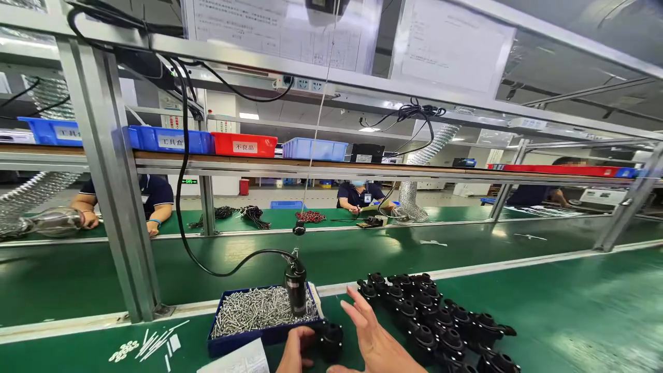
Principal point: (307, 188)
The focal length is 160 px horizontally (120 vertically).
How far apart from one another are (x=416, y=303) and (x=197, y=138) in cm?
73.7

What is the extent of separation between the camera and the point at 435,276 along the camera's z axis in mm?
600

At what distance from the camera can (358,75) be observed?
1.054ft

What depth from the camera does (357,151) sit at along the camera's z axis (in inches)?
24.55

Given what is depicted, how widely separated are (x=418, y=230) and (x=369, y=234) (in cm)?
39.8

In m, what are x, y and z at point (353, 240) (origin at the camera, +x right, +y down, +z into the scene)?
(0.253, 0.379, 0.889)

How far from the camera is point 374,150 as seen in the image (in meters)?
0.621

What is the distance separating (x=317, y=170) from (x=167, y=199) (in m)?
1.233

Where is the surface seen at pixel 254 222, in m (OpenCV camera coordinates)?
(-0.315, 0.269, 0.965)

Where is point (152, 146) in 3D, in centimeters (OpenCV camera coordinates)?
(-30.3, -10.9, 31.6)

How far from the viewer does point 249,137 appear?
1.157 feet

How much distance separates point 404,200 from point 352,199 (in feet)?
2.278

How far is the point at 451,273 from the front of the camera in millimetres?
629

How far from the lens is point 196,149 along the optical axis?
1.108 feet

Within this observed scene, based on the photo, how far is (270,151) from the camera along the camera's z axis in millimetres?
368

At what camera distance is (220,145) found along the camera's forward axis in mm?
343

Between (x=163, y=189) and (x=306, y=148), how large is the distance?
47.98 inches

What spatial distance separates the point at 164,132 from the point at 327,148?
336 mm
